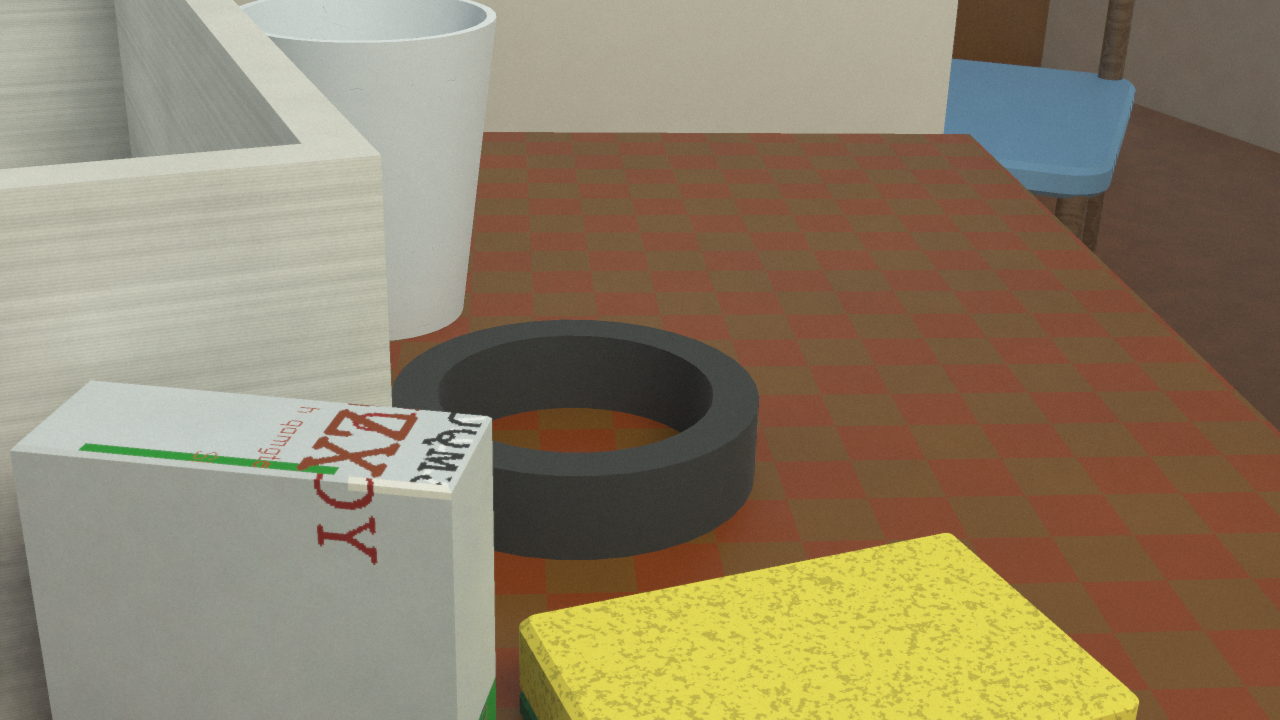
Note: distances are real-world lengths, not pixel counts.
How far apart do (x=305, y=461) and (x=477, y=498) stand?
30mm

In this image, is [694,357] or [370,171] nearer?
[370,171]

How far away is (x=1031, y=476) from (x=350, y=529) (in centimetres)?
24.2

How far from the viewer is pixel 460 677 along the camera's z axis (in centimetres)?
25.7

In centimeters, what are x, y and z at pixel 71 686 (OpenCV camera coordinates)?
(-10.1, 5.8, 26.7)

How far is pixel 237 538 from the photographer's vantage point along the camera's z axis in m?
0.249

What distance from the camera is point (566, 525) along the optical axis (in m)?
0.377

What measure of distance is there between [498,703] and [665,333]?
0.158 metres

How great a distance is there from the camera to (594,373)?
0.457 metres

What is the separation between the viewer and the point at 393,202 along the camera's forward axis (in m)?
0.480

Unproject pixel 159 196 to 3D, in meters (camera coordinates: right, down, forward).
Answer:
(-0.086, -0.029, 0.270)

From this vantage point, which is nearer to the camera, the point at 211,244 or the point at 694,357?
the point at 211,244

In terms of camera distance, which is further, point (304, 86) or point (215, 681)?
point (304, 86)

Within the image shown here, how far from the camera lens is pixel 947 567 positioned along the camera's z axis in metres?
0.337

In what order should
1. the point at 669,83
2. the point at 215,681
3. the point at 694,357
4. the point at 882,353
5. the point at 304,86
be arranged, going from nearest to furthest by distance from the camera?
the point at 215,681 → the point at 304,86 → the point at 694,357 → the point at 882,353 → the point at 669,83

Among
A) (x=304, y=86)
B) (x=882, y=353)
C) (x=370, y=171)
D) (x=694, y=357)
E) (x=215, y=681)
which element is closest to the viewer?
(x=215, y=681)

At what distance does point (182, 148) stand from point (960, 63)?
1.422 m

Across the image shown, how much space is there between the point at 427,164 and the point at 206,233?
0.208 m

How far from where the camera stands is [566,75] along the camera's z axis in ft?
2.703

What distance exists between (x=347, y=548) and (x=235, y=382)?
5.8 centimetres

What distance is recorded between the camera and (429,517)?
24.2 centimetres

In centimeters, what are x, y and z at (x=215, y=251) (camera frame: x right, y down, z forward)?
(-7.8, -2.0, 27.7)

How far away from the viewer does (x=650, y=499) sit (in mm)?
379
